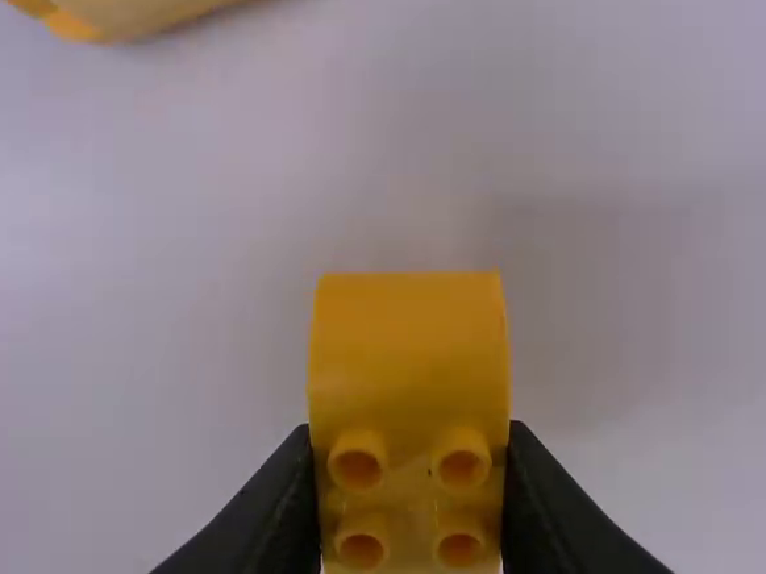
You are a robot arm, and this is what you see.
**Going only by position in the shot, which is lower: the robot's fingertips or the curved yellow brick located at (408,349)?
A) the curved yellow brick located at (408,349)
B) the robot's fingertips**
B

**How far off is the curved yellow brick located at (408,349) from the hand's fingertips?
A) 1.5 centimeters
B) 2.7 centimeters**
B

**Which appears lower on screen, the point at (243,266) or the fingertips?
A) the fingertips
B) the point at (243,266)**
A

